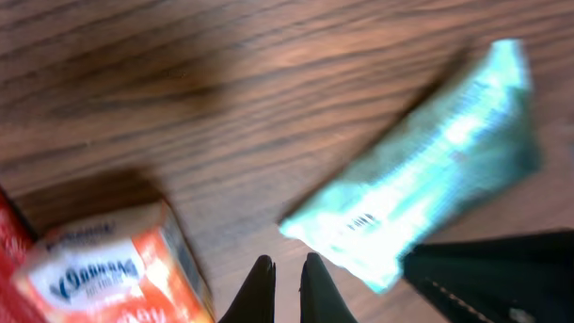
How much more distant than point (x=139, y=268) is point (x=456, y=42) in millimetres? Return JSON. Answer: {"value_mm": 34}
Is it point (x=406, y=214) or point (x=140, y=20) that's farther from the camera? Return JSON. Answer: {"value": "point (x=406, y=214)"}
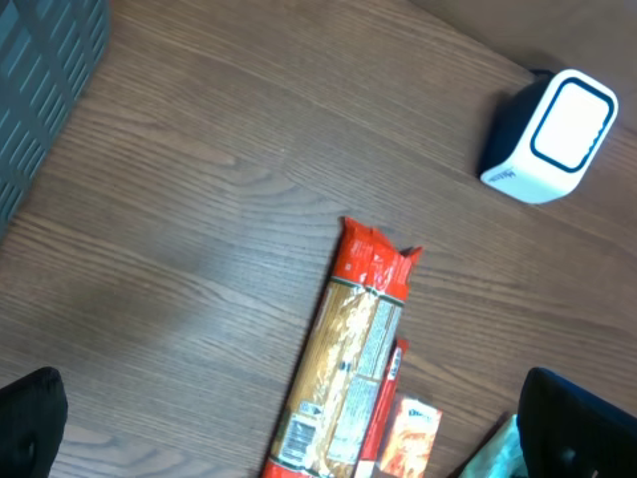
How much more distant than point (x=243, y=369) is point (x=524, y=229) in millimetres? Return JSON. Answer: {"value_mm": 123}
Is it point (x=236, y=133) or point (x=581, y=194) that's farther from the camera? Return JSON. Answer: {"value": "point (x=581, y=194)"}
